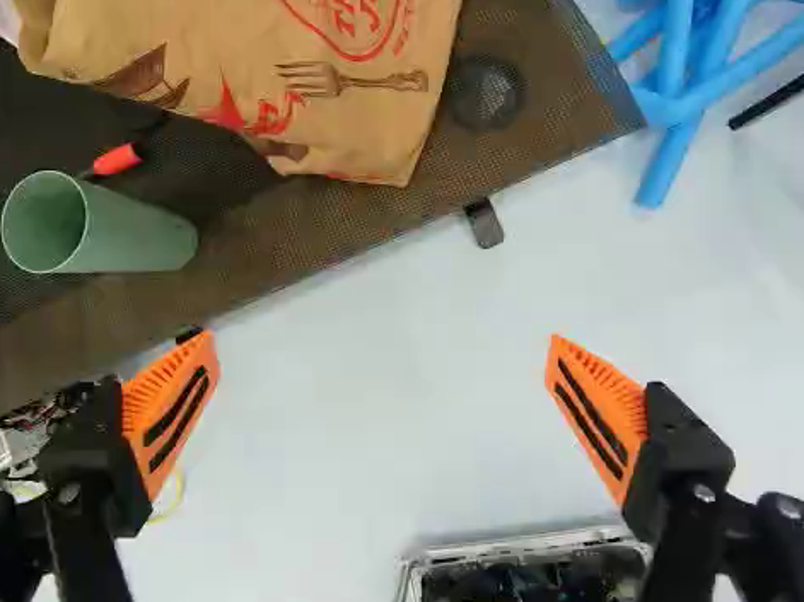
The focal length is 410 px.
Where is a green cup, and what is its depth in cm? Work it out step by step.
Position in the image: (65, 224)
Edges: (99, 186), (99, 272)
Apparent span = 272 - 186 = 86 px
Physical span ≈ 7.7 cm
Depth = focal length × physical span / apparent span = 410 × 7.7 / 86 = 36.7 cm
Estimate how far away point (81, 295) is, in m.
0.52
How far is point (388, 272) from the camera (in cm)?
109.8
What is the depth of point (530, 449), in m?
0.98
